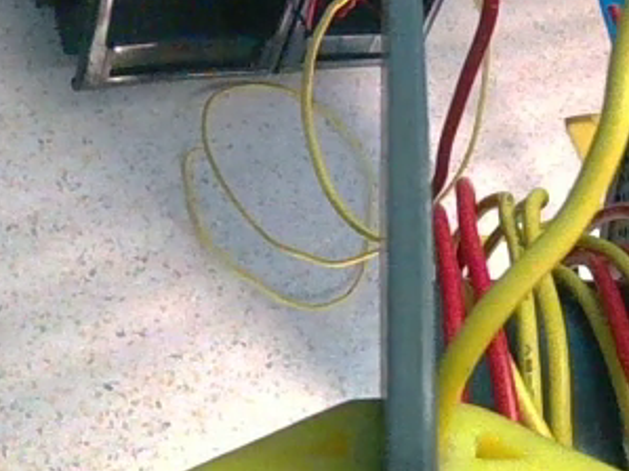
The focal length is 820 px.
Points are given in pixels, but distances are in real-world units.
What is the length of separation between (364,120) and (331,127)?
0.03m

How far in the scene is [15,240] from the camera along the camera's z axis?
41.4 cm

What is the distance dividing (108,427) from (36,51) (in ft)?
0.64

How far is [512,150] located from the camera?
658 millimetres

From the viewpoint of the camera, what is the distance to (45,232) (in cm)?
42.3

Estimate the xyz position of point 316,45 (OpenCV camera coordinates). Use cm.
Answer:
(0.2, -11.3, 48.0)

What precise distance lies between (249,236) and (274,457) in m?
0.42

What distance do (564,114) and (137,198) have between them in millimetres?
418

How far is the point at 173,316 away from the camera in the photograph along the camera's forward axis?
460 millimetres

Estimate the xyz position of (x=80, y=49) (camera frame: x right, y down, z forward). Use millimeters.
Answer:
(-112, -90, 400)

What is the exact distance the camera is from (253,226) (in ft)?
1.63

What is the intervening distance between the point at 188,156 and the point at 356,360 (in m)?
0.17

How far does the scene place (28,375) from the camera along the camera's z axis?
16.21 inches

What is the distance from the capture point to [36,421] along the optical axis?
0.41 metres

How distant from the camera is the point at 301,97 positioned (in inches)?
20.73

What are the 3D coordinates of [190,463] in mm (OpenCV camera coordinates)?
(-64, 120, 457)

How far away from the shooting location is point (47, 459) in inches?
16.25
